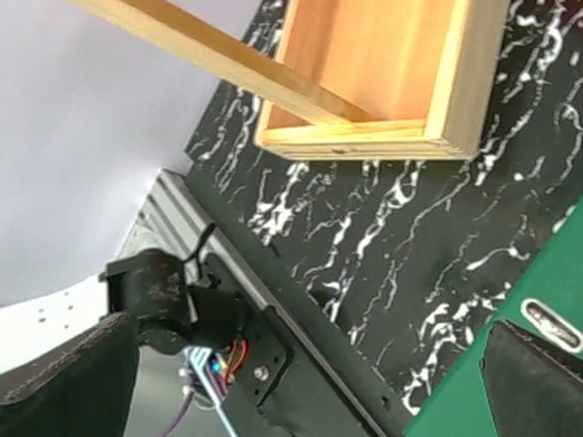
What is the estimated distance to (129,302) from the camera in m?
0.555

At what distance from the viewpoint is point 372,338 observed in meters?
0.522

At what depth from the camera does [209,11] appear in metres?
0.796

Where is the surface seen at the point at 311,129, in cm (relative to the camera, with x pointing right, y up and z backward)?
(1.9, 8.2, -56.9)

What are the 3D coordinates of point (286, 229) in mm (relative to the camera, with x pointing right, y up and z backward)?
(-5, -12, -647)

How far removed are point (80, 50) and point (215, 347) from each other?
1.319ft

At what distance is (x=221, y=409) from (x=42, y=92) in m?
0.442

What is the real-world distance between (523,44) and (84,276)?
0.687 meters

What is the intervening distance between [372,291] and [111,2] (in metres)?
0.308

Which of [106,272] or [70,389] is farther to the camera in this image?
[106,272]

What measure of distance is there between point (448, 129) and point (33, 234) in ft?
2.009

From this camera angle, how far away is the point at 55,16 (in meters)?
0.727

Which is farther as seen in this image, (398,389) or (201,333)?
(201,333)

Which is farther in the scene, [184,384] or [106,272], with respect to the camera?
[184,384]

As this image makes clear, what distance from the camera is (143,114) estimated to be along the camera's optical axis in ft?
2.730

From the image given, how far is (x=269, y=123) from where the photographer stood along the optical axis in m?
0.631

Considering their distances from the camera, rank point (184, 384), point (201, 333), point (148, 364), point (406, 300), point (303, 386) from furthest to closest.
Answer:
point (148, 364), point (184, 384), point (201, 333), point (303, 386), point (406, 300)

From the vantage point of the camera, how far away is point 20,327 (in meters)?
0.559

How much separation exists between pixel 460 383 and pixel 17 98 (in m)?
0.630

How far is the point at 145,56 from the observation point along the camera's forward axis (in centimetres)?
79.5

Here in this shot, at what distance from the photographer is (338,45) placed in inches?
25.67

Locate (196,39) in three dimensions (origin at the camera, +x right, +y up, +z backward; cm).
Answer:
(-6.6, 12.4, -43.1)

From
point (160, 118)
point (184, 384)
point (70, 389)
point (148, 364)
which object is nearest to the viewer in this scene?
point (70, 389)
